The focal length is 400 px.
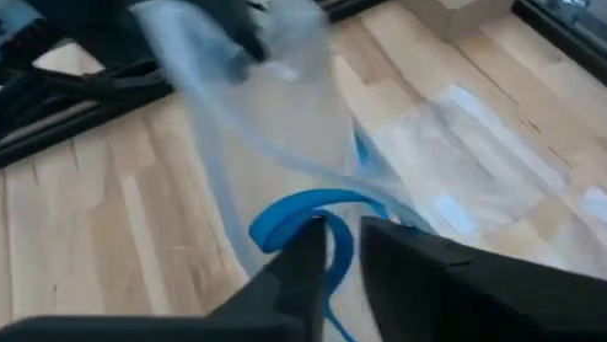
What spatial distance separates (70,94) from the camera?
45.3cm

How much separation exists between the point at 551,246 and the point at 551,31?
0.28 metres

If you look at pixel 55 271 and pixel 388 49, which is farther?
pixel 388 49

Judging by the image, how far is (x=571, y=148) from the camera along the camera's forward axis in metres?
0.41

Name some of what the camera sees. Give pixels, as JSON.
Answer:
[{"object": "blue rubber band", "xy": [301, 217]}]

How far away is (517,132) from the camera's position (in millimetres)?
426

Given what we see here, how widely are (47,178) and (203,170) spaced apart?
19.6 cm

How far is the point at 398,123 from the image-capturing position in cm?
45.1

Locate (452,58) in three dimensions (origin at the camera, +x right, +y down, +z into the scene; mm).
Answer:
(186, -140, 490)

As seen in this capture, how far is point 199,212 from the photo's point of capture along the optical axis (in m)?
0.43

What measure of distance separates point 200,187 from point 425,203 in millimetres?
240

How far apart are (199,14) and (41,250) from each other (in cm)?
44.6

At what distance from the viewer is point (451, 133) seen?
1.429ft

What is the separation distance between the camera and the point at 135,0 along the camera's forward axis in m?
0.09

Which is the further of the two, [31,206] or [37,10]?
[31,206]

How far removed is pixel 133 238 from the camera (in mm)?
421

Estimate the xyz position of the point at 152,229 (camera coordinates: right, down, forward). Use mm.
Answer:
(-160, 62, 423)

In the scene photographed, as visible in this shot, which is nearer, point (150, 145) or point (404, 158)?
point (404, 158)
